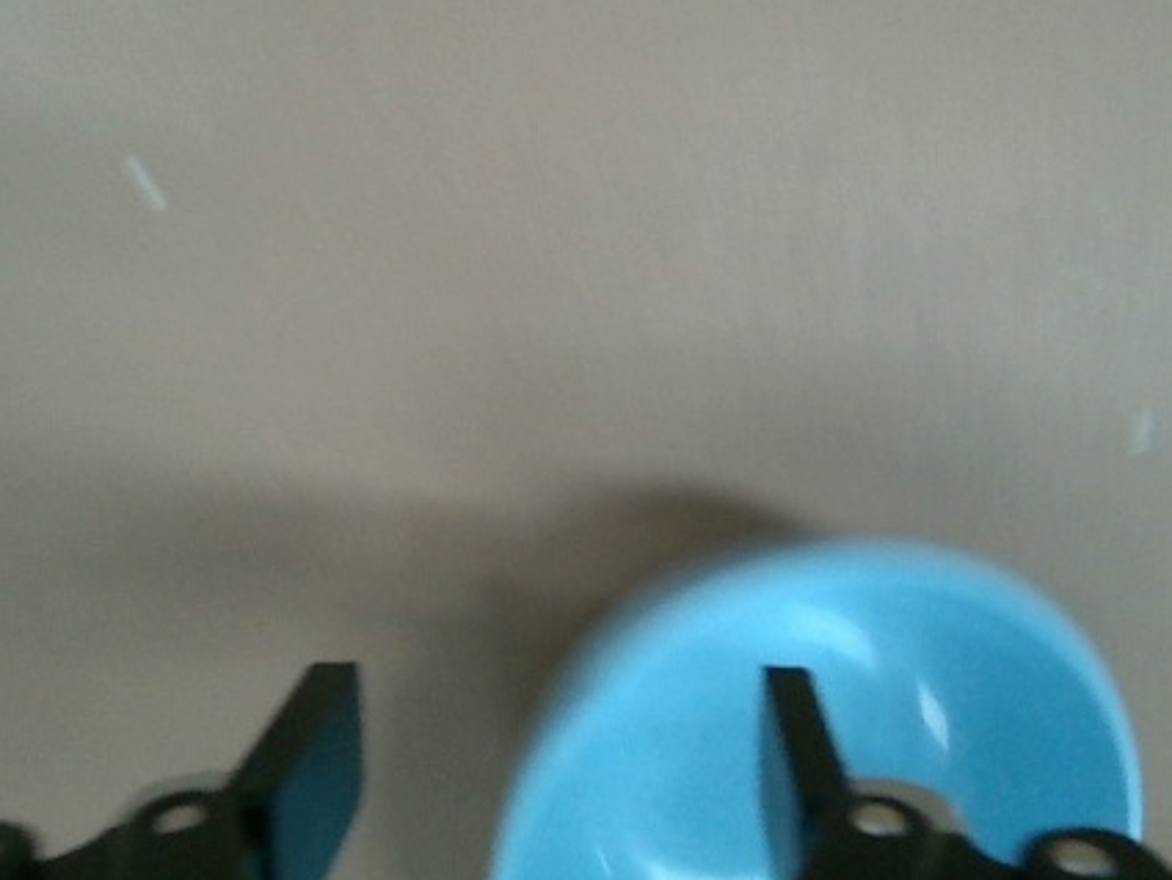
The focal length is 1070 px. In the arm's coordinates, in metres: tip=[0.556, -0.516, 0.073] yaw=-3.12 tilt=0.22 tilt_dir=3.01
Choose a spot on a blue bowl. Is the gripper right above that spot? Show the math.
Blue bowl: pixel (961, 688)
Going straight down, the gripper lands at: (502, 595)
Gap right in the image ≈ 0.099 m
Gap up in the image ≈ -0.024 m
Image right, in the arm's axes = (cos(yaw), sin(yaw)) = (cos(-3.12), sin(-3.12)) = (-1.000, -0.022)
Image up, in the arm's axes = (-sin(yaw), cos(yaw)) = (0.022, -1.000)
Move = gap right × image right + gap up × image up = 0.099 × (-1.000, -0.022) + (-0.024) × (0.022, -1.000) = (-0.100, 0.022) m
Goal = tip + move = (0.556, -0.516) + (-0.100, 0.022) = (0.456, -0.494) m
Length of the move = √((-0.100)² + 0.022²) = 0.102 m
Lined up (within 0.02 m)? 0.102 ≥ 0.02, so no
